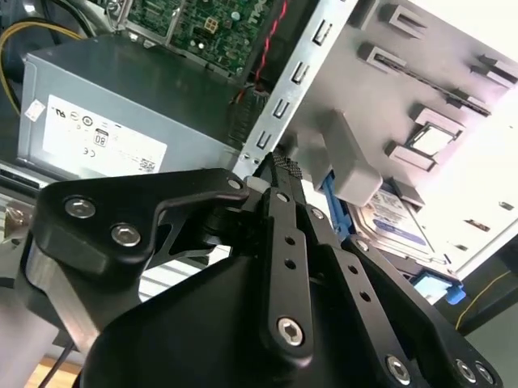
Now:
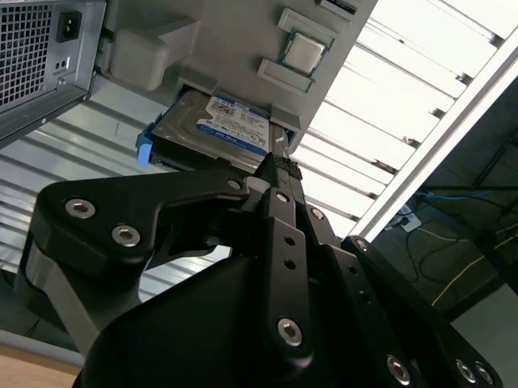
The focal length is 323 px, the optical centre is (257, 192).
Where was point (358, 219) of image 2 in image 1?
hidden
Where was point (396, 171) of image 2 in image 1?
[488, 229]
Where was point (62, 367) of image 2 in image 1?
hidden
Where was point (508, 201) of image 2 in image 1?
out of view
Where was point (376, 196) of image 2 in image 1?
[467, 248]
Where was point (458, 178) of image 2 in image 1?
hidden
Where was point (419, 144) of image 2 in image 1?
[511, 207]
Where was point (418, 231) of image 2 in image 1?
hidden
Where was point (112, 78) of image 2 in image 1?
hidden
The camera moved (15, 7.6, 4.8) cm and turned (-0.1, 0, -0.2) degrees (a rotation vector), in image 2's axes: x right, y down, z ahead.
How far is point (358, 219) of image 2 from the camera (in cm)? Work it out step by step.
Match in image 1: hidden, so can't triangulate
Depth by eye ≈ 42.9 cm
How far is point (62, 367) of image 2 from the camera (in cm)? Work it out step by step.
Match in image 1: hidden, so can't triangulate
Depth by eye ≈ 163.6 cm
